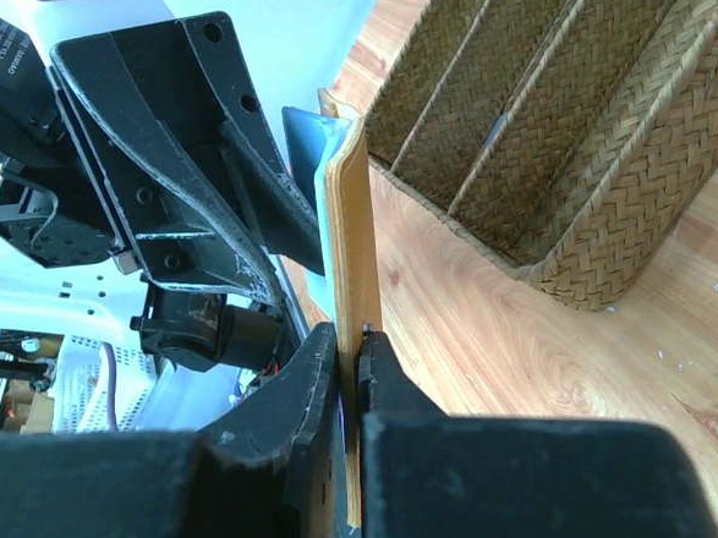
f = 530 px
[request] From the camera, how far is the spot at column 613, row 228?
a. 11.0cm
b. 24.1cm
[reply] b. 24.1cm
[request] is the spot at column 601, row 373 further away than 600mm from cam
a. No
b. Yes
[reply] a. No
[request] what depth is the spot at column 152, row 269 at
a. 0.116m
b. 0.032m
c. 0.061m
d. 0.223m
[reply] d. 0.223m
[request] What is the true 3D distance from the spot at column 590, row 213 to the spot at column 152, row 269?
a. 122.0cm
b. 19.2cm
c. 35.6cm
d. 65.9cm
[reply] b. 19.2cm
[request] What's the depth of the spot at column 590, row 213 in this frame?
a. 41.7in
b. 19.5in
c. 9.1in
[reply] c. 9.1in
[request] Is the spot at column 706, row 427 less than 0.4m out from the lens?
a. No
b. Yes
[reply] b. Yes
